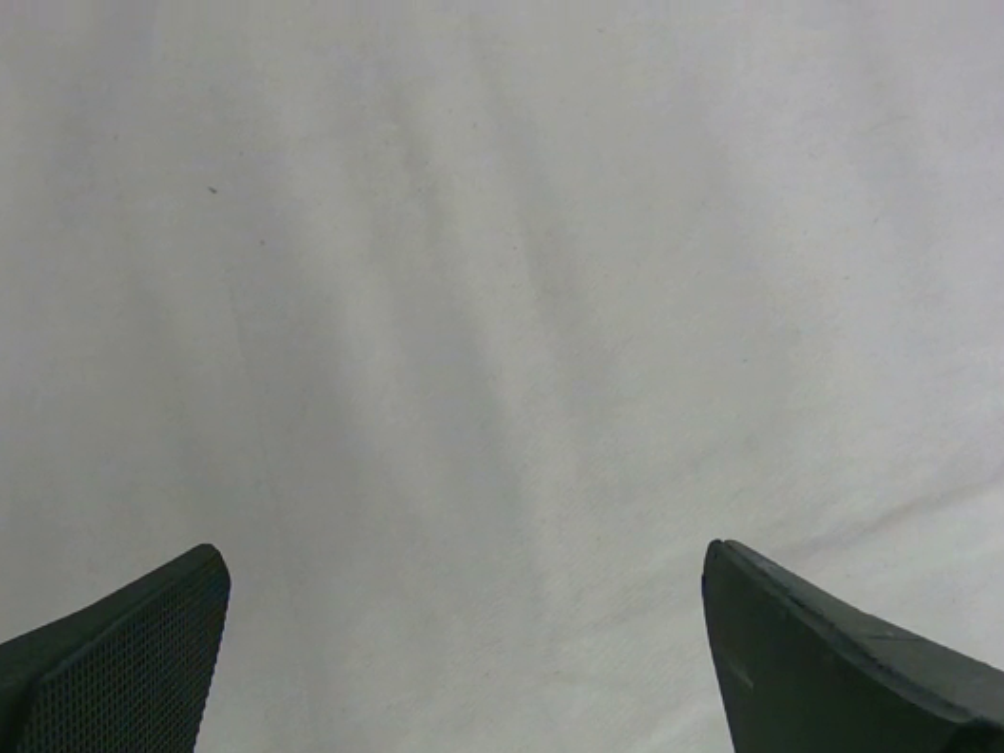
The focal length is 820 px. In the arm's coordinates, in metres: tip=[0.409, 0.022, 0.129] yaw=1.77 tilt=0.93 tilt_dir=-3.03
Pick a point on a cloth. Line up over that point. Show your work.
Cloth: pixel (453, 303)
Going straight down, the gripper lands at: (422, 539)
Error right in the image: about 0.009 m
Error up in the image: about 0.074 m
Image right, in the arm's axes = (cos(yaw), sin(yaw)) = (cos(1.77), sin(1.77)) = (-0.198, 0.980)
Image up, in the arm's axes = (-sin(yaw), cos(yaw)) = (-0.980, -0.198)
Move = error right * image right + error up * image up = 0.009 * (-0.198, 0.980) + 0.074 * (-0.980, -0.198) = (-0.074, -0.006) m
Target = tip + move = (0.409, 0.022) + (-0.074, -0.006) = (0.335, 0.016) m
Length of the move = sqrt((-0.074)^2 + (-0.006)^2) = 0.074 m
Lined up before the move (within 0.02 m)? 0.074 >= 0.02, so no
